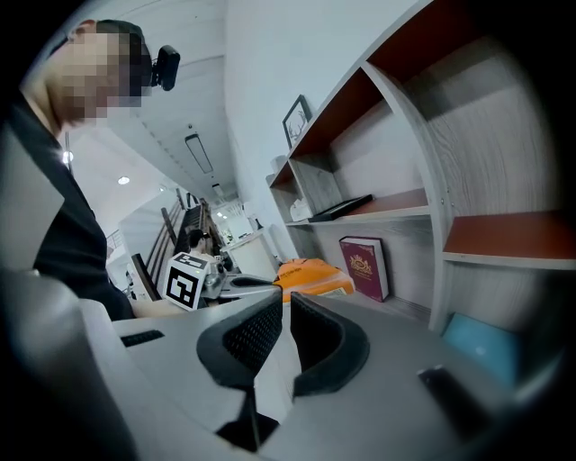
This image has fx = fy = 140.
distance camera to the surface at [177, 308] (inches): 6.9
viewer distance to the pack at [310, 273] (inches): 8.4
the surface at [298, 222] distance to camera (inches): 21.2
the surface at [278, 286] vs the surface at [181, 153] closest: surface at [278, 286]
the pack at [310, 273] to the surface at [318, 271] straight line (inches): 0.5
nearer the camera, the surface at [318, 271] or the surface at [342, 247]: surface at [318, 271]
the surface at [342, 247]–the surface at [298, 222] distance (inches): 7.6
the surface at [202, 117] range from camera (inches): 58.1
